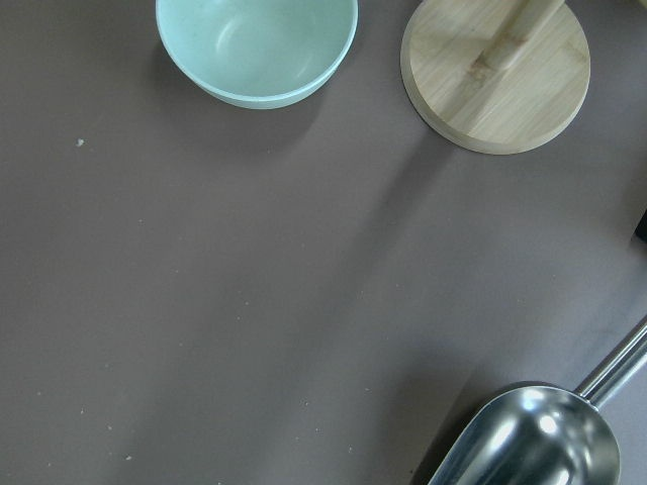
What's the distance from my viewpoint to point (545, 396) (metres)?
Looks like 0.304 metres.
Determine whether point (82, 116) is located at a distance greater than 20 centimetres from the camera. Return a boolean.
True
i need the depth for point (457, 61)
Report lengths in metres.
The depth is 0.361 metres.
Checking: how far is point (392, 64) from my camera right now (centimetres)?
Point (392, 64) sits about 37.1 centimetres away.
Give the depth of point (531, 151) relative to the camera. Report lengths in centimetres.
Maybe 36.5 centimetres.
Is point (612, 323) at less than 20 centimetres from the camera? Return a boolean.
False
